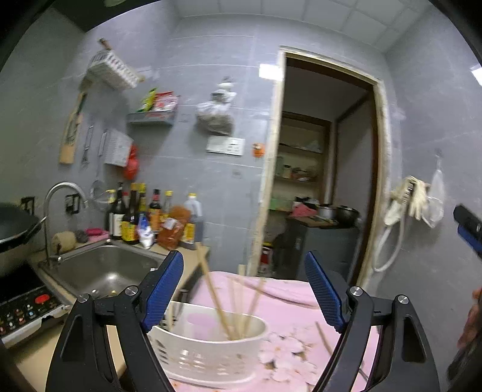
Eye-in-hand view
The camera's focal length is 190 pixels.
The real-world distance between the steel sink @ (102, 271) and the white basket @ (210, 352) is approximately 26.9 inches.
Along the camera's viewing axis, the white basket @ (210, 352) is 6.7 inches out.
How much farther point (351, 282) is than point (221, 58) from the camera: 6.2 inches.
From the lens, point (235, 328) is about 9.0 inches away.
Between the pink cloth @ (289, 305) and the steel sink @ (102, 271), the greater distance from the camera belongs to the steel sink.
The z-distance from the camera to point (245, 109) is 33.8 inches.
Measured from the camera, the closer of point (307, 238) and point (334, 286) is point (334, 286).
